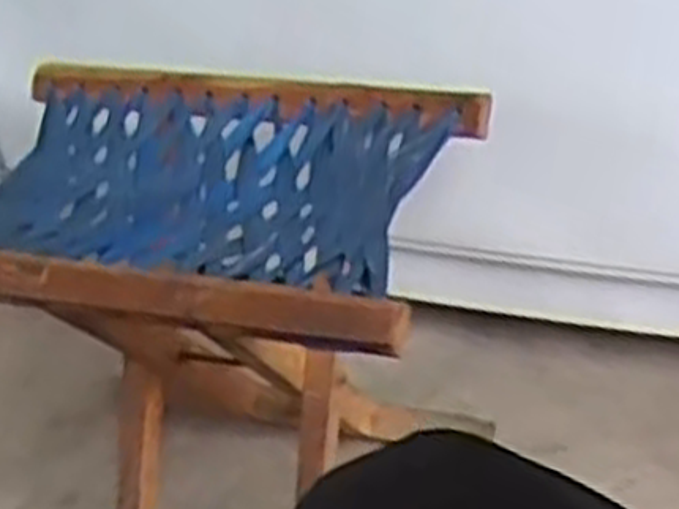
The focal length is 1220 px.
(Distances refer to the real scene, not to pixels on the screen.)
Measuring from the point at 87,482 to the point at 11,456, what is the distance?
84 mm

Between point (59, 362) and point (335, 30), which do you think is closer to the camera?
point (335, 30)

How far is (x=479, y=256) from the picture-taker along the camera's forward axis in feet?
2.888

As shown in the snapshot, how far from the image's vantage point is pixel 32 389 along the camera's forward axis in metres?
1.040

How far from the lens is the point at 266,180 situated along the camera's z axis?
2.433 ft

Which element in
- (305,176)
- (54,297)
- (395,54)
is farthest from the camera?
(395,54)

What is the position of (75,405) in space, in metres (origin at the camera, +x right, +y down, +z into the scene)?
(-0.219, 0.125, 1.011)

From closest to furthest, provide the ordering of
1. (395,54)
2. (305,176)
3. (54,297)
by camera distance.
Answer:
1. (54,297)
2. (305,176)
3. (395,54)

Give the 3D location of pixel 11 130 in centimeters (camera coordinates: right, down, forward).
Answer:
(-28.3, -10.7, 106.8)

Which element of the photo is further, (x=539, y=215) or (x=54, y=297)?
(x=539, y=215)

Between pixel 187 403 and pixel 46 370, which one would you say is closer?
pixel 187 403

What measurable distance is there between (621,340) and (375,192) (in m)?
0.300

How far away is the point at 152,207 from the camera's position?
0.743m

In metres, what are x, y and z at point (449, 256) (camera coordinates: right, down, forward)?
(0.080, 0.002, 0.888)

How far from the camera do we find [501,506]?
1.259 feet

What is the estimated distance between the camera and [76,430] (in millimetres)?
983

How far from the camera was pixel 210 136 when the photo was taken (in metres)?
0.781

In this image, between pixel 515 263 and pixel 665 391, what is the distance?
0.490 ft

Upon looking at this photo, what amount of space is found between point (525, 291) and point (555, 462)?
0.412ft

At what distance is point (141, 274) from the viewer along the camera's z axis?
64.7 centimetres

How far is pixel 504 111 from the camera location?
2.548ft

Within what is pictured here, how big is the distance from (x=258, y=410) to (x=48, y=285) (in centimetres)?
28.9

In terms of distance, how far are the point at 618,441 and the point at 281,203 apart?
31.8 cm
